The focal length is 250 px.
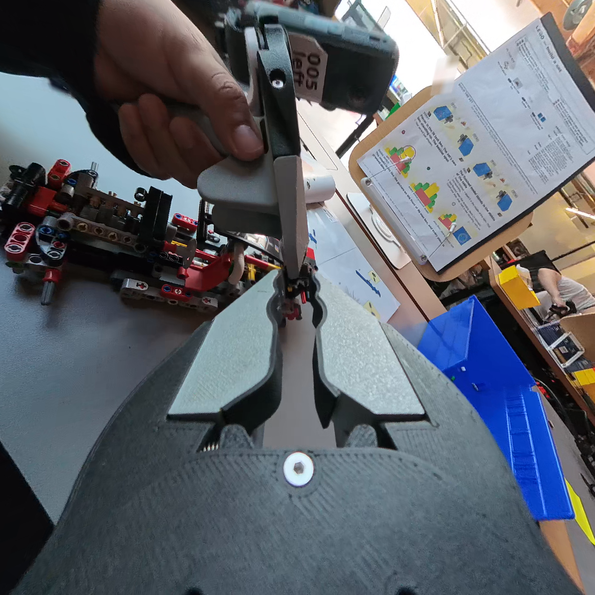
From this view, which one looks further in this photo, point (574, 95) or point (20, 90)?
point (574, 95)

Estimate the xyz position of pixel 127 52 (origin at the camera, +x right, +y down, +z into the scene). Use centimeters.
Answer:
(-9.2, -13.3, 13.5)

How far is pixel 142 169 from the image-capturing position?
17.1cm

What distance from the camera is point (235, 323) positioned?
0.309 ft

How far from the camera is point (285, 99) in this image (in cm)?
12.7

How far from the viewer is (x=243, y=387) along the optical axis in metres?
0.07

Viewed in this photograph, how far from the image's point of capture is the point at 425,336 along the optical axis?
19.39 inches

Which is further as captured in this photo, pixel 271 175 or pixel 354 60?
pixel 354 60

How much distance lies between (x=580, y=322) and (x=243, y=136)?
2083 mm

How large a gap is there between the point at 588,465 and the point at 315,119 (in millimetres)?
3126

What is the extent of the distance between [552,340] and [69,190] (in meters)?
2.27

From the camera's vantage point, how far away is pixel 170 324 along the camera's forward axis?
0.20m

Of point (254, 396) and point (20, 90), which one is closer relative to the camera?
point (254, 396)

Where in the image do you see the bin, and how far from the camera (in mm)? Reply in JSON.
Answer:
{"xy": [502, 402], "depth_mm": 488}

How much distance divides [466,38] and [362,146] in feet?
20.90

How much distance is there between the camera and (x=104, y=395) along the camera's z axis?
15.6 cm

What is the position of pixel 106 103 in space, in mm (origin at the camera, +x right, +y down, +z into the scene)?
(-118, -120, 155)

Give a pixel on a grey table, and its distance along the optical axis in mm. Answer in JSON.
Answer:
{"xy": [64, 354], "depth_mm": 153}

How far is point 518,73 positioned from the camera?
479 mm
